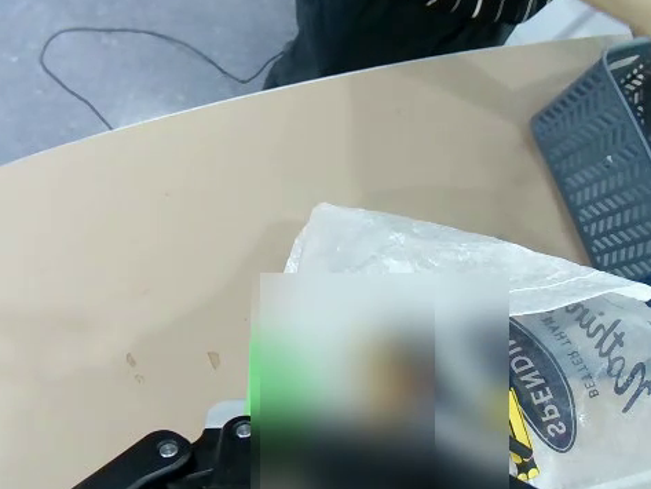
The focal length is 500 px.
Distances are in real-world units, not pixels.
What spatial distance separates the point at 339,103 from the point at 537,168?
0.698 ft

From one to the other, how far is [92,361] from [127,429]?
53 mm

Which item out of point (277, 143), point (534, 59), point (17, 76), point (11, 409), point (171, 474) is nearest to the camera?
point (171, 474)

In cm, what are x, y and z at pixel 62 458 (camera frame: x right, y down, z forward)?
(-18.3, 14.8, 29.1)

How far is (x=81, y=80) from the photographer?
126.8 centimetres

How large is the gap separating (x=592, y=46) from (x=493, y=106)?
0.233m

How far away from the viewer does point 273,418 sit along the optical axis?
0.259ft

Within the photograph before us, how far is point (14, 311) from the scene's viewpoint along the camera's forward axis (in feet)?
0.997

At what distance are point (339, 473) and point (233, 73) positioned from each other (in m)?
1.461

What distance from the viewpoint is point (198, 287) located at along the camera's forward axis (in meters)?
0.349

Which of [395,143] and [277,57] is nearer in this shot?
[395,143]

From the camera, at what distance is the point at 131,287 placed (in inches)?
13.16

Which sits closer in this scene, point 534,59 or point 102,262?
point 102,262

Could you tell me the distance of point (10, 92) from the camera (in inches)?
47.32

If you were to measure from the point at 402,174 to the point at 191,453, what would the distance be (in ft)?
1.149

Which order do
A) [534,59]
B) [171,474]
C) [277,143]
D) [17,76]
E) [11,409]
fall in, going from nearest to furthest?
1. [171,474]
2. [11,409]
3. [277,143]
4. [534,59]
5. [17,76]

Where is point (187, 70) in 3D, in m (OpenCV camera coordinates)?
(-0.401, -0.512, 1.363)

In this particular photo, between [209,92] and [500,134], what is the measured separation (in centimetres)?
108.8

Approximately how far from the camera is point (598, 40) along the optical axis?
561mm

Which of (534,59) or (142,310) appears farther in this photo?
(534,59)

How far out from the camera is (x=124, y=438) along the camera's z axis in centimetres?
30.8

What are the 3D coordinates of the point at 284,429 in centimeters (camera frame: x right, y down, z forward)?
(-0.7, 3.0, 7.8)

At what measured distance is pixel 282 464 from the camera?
7.6 cm
